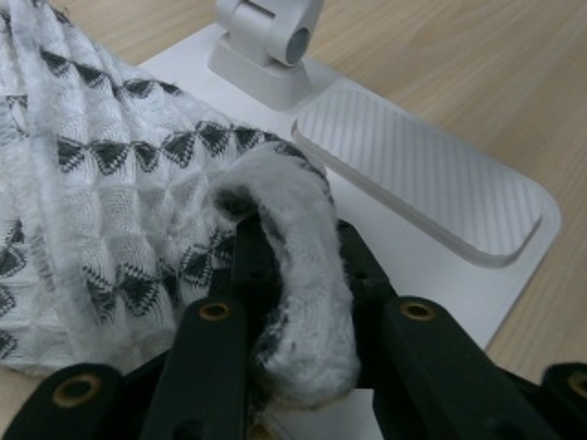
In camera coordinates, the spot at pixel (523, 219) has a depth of 0.136 m.
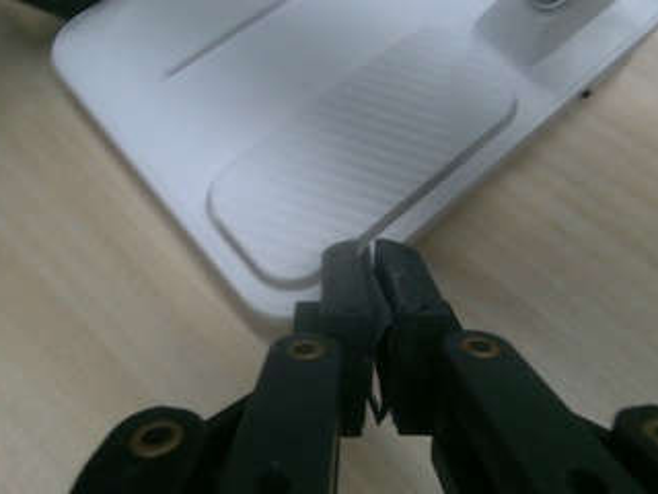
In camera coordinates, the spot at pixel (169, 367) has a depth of 0.120 m.
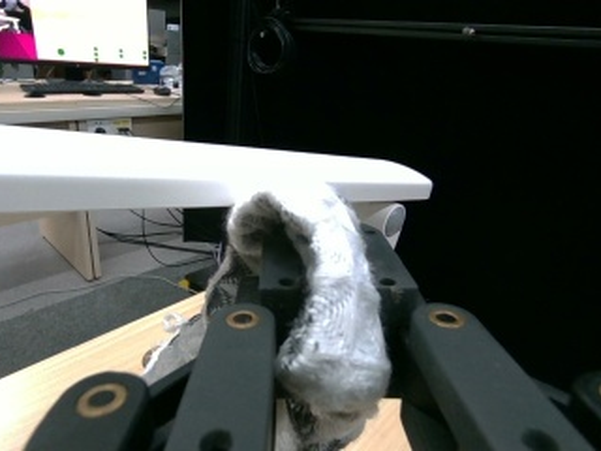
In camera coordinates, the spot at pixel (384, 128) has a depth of 1.182 m.
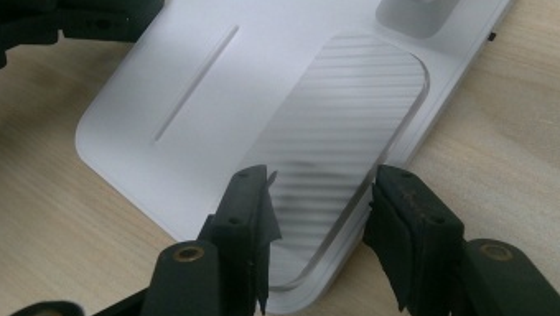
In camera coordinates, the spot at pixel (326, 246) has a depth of 0.108 m.
